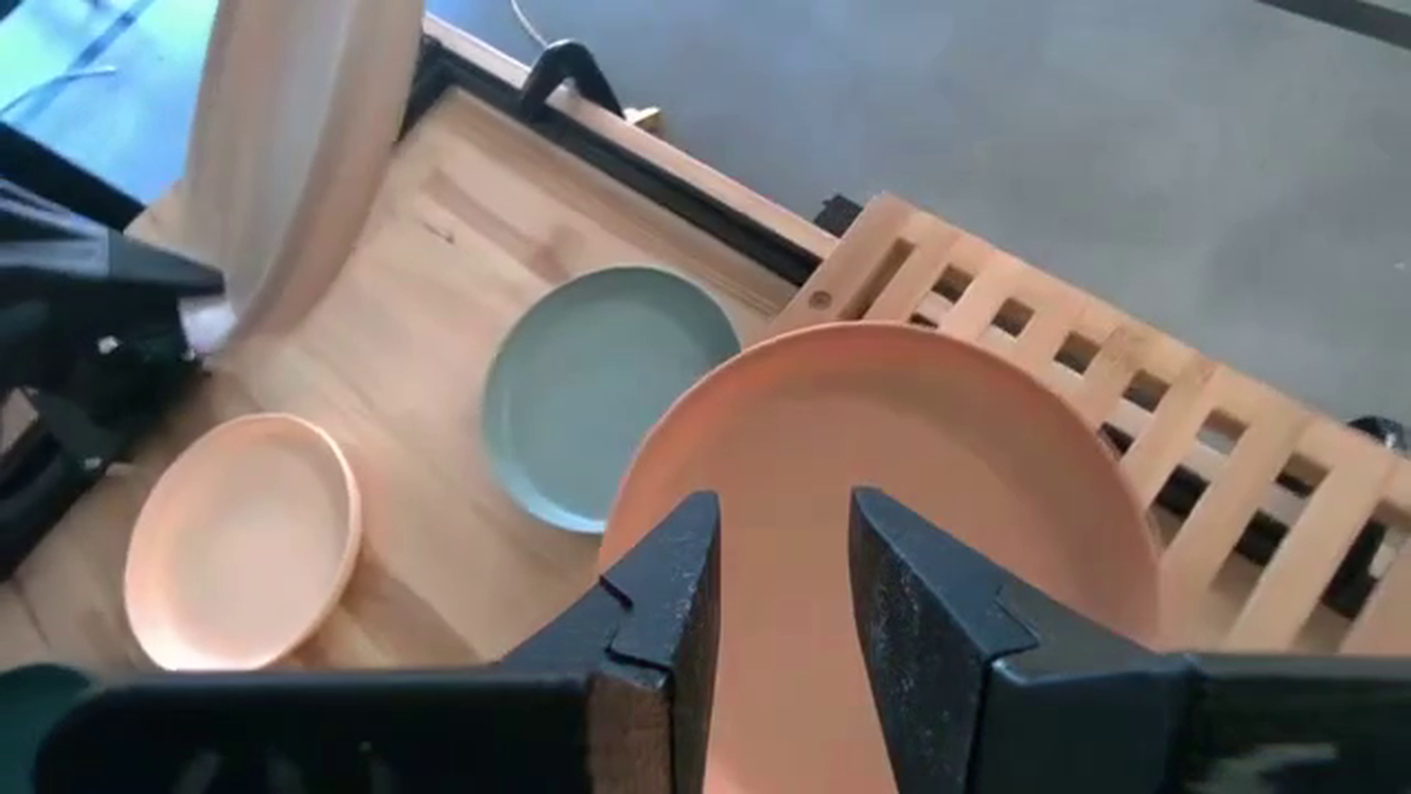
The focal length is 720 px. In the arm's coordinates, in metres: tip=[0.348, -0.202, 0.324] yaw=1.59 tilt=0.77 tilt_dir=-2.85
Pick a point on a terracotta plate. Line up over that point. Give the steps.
Terracotta plate: at (860, 404)
Spot straight below the gripper: (883, 636)
Error right in the image ≈ 0.004 m
Error up in the image ≈ 0.077 m
Image right, in the arm's axes = (cos(yaw), sin(yaw)) = (cos(1.59), sin(1.59)) = (-0.019, 1.000)
Image up, in the arm's axes = (-sin(yaw), cos(yaw)) = (-1.000, -0.019)
Move = error right · image right + error up · image up = 0.004 · (-0.019, 1.000) + 0.077 · (-1.000, -0.019) = (-0.077, 0.003) m
Goal = tip + move = (0.348, -0.202) + (-0.077, 0.003) = (0.271, -0.199) m
Length of the move = √((-0.077)² + 0.003²) = 0.077 m
Already lined up (within 0.02 m)? 0.077 ≥ 0.02, so no
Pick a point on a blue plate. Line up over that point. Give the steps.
Blue plate: at (625, 334)
Spot straight below the gripper: (883, 636)
Error right in the image ≈ -0.163 m
Error up in the image ≈ 0.204 m
Image right, in the arm's axes = (cos(yaw), sin(yaw)) = (cos(1.59), sin(1.59)) = (-0.019, 1.000)
Image up, in the arm's axes = (-sin(yaw), cos(yaw)) = (-1.000, -0.019)
Move = error right · image right + error up · image up = -0.163 · (-0.019, 1.000) + 0.204 · (-1.000, -0.019) = (-0.201, -0.167) m
Goal = tip + move = (0.348, -0.202) + (-0.201, -0.167) = (0.147, -0.369) m
Length of the move = √((-0.201)² + (-0.167)²) = 0.261 m
Already lined up (within 0.02 m)? 0.261 ≥ 0.02, so no
